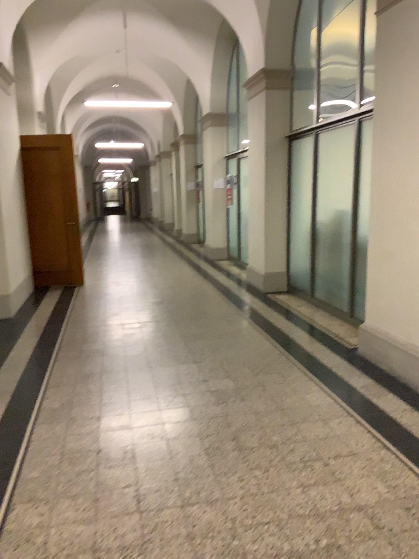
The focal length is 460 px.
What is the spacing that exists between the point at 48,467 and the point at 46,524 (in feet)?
1.52

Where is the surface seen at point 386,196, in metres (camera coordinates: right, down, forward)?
(1.44, -0.62, 3.76)

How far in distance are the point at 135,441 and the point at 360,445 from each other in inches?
51.8

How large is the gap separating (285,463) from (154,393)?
1.22m

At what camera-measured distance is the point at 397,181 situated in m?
3.68

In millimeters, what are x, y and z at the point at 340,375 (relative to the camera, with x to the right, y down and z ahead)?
(1042, 807, 3668)

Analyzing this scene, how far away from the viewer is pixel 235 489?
7.59 ft

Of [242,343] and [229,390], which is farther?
[242,343]

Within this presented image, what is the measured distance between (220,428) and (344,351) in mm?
1756

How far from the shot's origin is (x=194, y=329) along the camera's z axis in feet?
15.9

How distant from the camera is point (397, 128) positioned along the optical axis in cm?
361

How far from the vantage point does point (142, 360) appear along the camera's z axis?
13.3 ft

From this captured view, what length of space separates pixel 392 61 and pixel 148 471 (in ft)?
10.9

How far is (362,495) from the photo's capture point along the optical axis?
7.36 ft

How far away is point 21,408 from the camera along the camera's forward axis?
3.22 meters

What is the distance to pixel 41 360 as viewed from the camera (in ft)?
13.6

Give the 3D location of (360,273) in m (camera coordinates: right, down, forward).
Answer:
(1.33, 0.00, 4.07)

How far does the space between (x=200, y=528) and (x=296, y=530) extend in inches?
16.6

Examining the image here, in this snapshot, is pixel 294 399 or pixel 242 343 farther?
pixel 242 343

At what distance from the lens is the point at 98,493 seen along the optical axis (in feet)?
7.54
